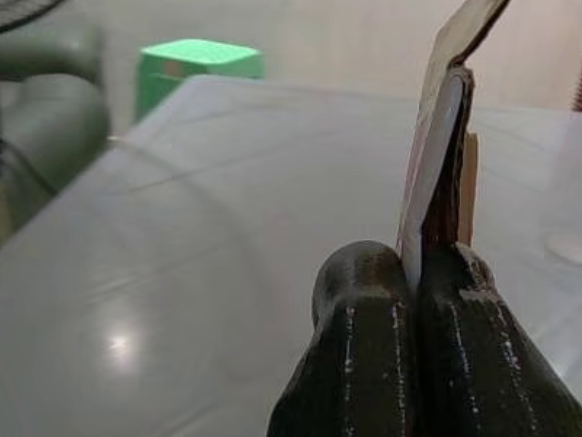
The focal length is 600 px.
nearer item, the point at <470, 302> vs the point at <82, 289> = point at <470, 302>
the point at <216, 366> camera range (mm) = 287
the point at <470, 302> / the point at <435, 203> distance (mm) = 21
